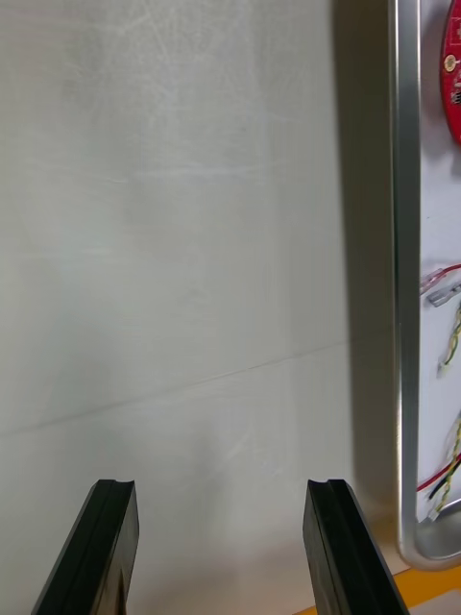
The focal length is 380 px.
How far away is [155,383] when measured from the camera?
177 mm

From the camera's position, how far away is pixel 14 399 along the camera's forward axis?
0.162m

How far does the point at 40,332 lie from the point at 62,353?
0.49 inches

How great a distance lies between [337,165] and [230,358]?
0.337 feet

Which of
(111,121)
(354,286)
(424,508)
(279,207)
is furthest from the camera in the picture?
(424,508)

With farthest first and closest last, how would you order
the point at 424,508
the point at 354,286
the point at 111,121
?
the point at 424,508, the point at 354,286, the point at 111,121

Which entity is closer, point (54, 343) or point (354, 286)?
point (54, 343)

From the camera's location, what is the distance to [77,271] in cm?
15.4

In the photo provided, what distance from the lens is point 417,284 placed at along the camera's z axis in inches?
6.72

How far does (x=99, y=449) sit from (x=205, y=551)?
0.092 m

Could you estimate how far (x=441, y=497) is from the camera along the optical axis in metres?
0.254

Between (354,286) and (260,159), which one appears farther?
(354,286)

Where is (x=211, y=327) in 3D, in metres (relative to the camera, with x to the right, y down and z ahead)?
(-0.005, 0.009, 0.178)

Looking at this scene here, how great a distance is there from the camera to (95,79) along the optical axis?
138mm

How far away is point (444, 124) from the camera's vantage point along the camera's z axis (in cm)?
18.0

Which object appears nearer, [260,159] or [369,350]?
[260,159]

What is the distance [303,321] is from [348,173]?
73 mm

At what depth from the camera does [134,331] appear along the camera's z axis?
168 mm

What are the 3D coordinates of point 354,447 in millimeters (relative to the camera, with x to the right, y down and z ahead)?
(78, 83, 224)

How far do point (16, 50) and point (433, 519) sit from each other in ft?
1.079

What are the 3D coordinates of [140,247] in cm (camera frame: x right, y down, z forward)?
(-3.4, -2.5, 15.9)

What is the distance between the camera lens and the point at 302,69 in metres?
0.156

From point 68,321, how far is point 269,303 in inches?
3.57
